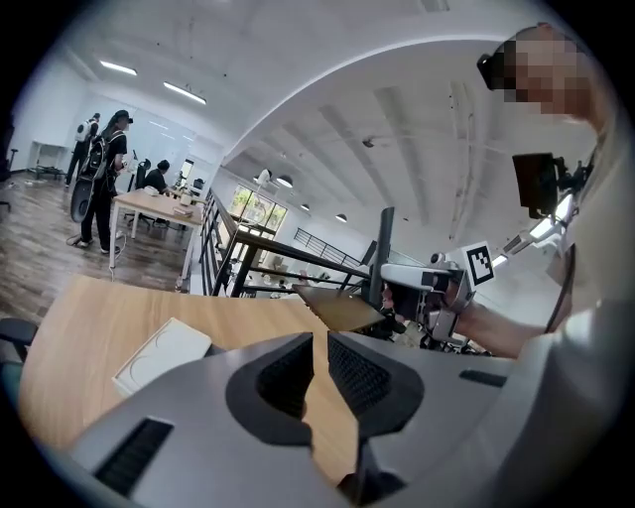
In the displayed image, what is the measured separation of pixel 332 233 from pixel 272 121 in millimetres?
5794

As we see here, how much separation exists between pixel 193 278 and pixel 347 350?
2.11 meters

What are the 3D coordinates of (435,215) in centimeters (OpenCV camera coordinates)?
(373.7, -132.8, 405.2)

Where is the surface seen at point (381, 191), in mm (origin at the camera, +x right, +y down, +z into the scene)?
(2065, -2158, 4545)

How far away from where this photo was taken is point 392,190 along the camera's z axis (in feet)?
13.98

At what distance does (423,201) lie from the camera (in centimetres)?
380.5

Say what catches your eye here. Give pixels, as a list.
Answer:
- desk (80, 317)

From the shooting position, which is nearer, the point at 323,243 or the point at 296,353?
the point at 296,353

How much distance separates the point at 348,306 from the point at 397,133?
10.141 feet

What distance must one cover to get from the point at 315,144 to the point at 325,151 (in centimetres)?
39.5

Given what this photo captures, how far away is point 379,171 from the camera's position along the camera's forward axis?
3.75 metres

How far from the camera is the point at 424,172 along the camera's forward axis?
8.897 ft

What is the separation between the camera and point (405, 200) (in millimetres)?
4375

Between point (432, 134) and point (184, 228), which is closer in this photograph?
point (432, 134)

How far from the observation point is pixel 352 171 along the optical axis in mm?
4310

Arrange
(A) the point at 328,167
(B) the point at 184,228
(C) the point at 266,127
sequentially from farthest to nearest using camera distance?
(A) the point at 328,167, (B) the point at 184,228, (C) the point at 266,127

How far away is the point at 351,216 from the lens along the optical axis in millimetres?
6707

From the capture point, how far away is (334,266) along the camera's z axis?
1686 mm
